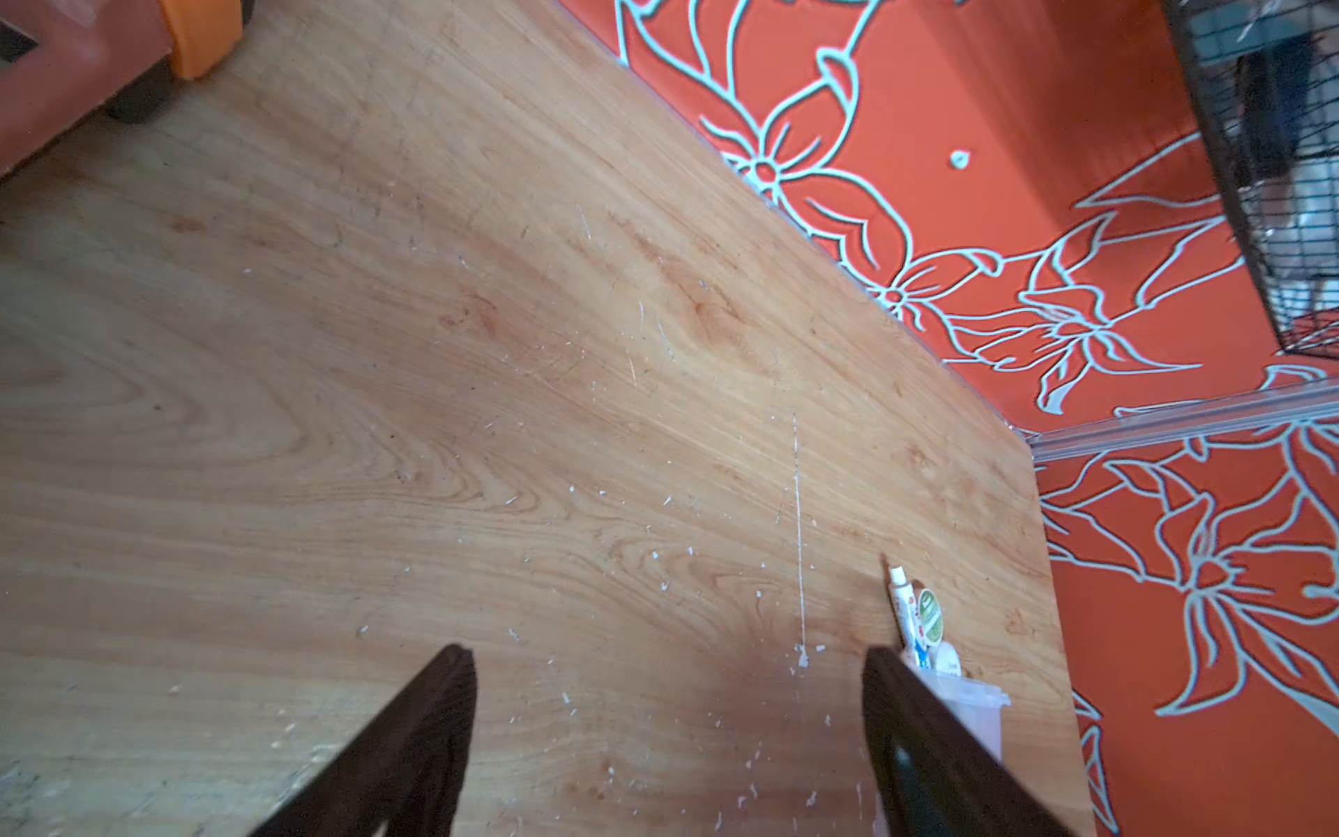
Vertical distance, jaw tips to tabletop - 150 mm.
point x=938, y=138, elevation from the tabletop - 125 mm.
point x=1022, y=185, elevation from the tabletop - 155 mm.
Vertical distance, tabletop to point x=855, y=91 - 99 mm.
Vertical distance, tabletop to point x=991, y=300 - 75 mm.
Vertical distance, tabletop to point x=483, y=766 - 0 mm.
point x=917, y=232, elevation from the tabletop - 64 mm.
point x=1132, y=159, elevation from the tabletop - 226 mm.
